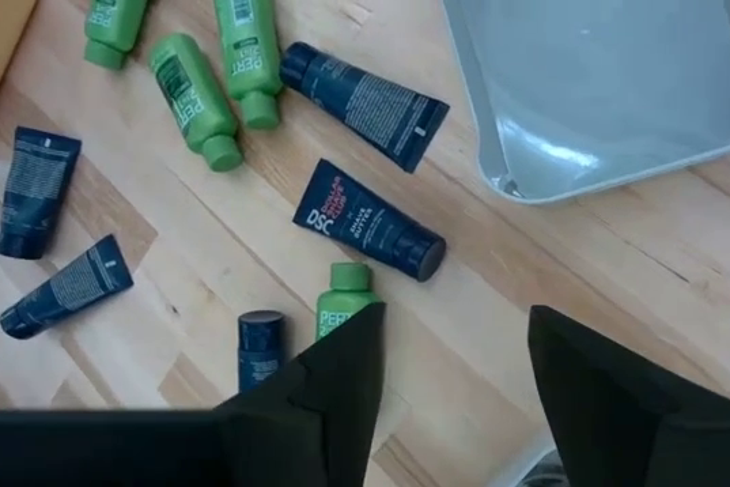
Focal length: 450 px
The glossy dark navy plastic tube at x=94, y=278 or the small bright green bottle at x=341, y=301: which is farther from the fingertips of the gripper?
glossy dark navy plastic tube
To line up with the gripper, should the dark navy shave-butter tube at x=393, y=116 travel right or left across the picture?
right
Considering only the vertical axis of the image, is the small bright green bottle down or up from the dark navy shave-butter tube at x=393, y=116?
down
